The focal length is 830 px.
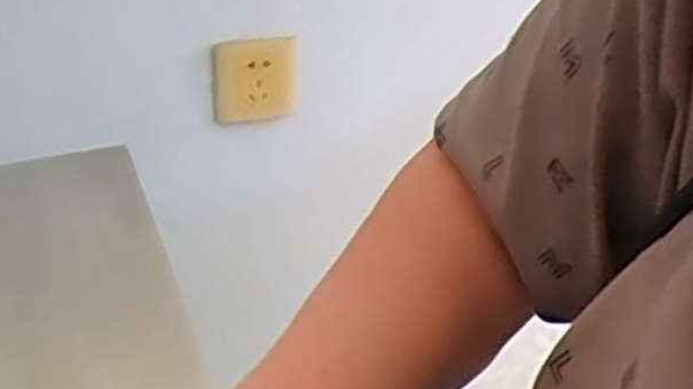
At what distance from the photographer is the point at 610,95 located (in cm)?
26.6

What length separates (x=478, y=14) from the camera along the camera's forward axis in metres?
0.968

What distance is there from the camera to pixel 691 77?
0.237 metres

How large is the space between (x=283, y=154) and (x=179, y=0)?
0.804 ft

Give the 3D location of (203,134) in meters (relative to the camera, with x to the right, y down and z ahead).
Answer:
(-0.150, -0.063, 0.866)

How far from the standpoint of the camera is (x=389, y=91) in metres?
0.935

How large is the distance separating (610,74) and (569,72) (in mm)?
35

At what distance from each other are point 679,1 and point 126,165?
0.369m

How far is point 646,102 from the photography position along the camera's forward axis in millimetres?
252

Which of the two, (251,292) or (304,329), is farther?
(251,292)

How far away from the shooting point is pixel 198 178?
84.6cm

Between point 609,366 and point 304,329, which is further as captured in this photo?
point 304,329

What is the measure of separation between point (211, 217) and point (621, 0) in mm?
655

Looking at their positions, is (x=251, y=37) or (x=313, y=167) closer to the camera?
(x=251, y=37)

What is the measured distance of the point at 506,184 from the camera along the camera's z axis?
339 millimetres

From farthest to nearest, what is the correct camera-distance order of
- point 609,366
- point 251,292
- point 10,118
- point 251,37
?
point 251,292 → point 251,37 → point 10,118 → point 609,366

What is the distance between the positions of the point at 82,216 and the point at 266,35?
0.368m

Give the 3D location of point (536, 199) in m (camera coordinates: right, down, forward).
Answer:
(0.073, 0.002, 0.327)

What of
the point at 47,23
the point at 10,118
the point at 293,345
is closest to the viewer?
the point at 293,345

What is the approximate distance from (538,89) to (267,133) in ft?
1.897

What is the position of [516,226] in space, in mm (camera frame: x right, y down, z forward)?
(69, 13, 342)

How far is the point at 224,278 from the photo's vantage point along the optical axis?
2.911ft

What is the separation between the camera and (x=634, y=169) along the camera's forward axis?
0.914 feet
